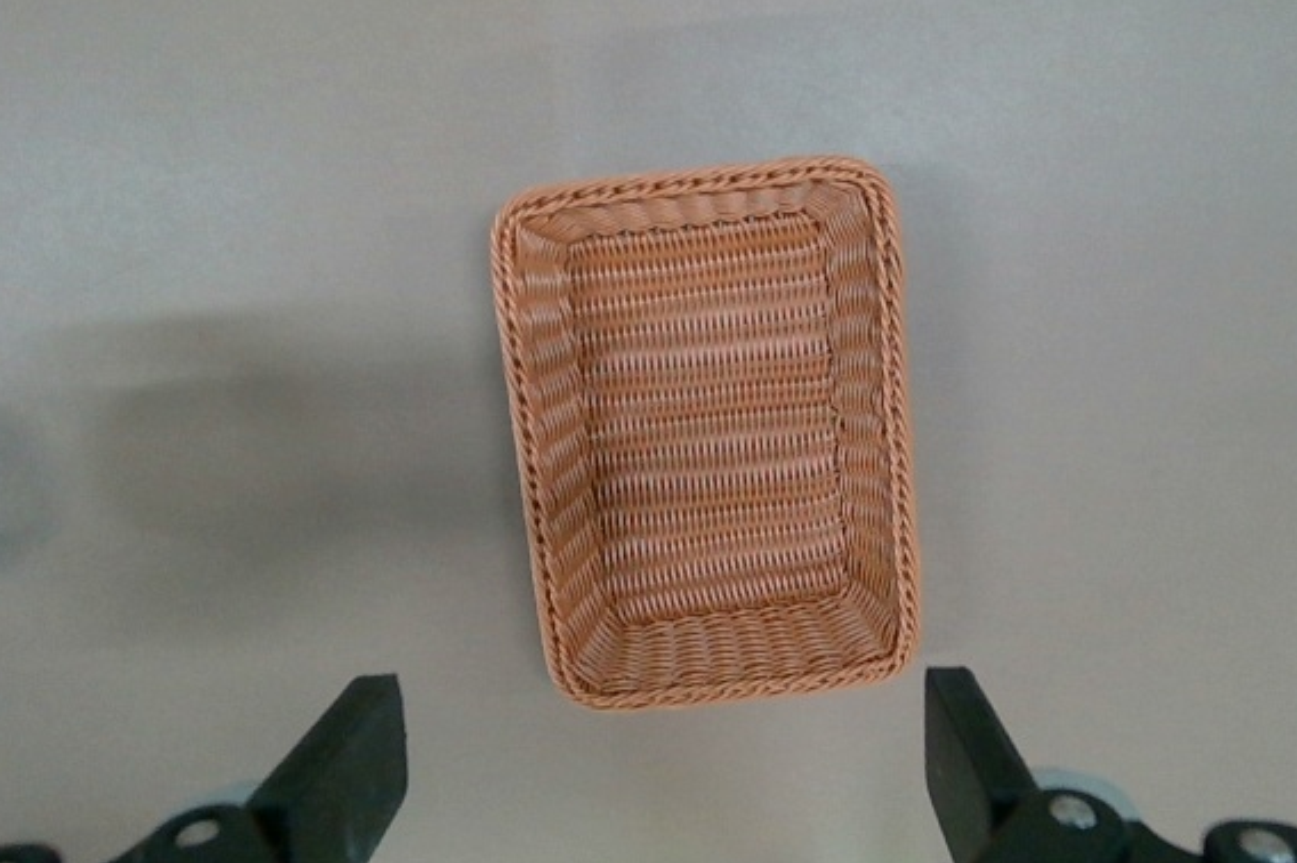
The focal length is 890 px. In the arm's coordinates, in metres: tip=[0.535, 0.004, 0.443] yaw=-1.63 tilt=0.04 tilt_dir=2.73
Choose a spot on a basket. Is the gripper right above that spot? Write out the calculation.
Basket: at (702, 320)
Where the gripper would land: (711, 350)
Error right in the image ≈ -0.006 m
Error up in the image ≈ 0.021 m
Image right, in the arm's axes = (cos(yaw), sin(yaw)) = (cos(-1.63), sin(-1.63)) = (-0.059, -0.998)
Image up, in the arm's axes = (-sin(yaw), cos(yaw)) = (0.998, -0.059)
Move = error right · image right + error up · image up = -0.006 · (-0.059, -0.998) + 0.021 · (0.998, -0.059) = (0.021, 0.005) m
Target = tip + move = (0.535, 0.004) + (0.021, 0.005) = (0.556, 0.009) m
Distance to move = √(0.021² + 0.005²) = 0.022 m
Lined up (within 0.02 m)? 0.022 ≥ 0.02, so no
